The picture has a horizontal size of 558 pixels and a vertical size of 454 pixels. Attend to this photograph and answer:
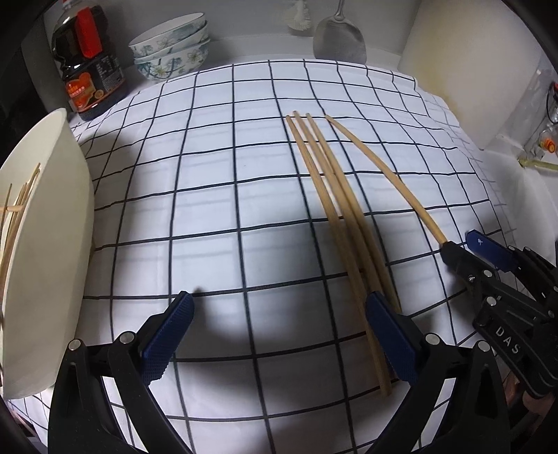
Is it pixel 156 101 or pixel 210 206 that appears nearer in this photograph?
pixel 210 206

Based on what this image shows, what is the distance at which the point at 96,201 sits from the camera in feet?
0.456

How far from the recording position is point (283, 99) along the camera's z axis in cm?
20.2

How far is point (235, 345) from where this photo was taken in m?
0.105

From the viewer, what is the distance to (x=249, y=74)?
20.7 centimetres

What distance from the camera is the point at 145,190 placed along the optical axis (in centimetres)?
14.5

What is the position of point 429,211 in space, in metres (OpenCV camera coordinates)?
(0.130, -0.019, 0.151)

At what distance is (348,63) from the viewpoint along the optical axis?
0.223 metres

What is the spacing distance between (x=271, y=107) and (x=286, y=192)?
0.113 m

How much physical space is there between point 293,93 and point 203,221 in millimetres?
182

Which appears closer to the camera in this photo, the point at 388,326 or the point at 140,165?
the point at 388,326

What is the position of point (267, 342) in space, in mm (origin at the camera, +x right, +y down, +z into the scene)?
(-6, 59, 107)

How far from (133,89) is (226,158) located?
0.290 meters

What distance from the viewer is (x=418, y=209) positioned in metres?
0.150

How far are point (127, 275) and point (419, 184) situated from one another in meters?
0.247

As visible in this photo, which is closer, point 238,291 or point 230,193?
point 238,291

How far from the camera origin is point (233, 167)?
15.7cm

